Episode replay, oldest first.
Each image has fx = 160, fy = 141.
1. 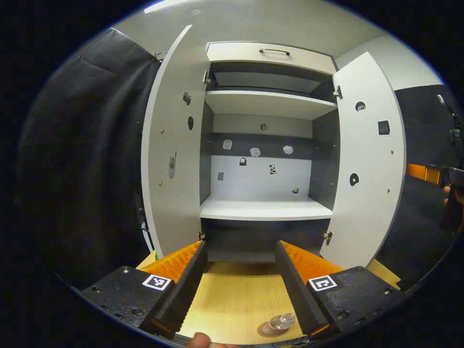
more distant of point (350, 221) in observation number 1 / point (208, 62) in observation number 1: point (208, 62) in observation number 1
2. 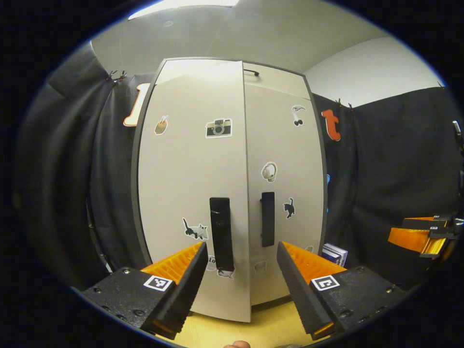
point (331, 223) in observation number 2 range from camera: 759 millimetres
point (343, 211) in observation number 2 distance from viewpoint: 778 millimetres
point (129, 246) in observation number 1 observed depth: 624 millimetres
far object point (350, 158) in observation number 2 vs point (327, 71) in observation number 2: point (327, 71) in observation number 2
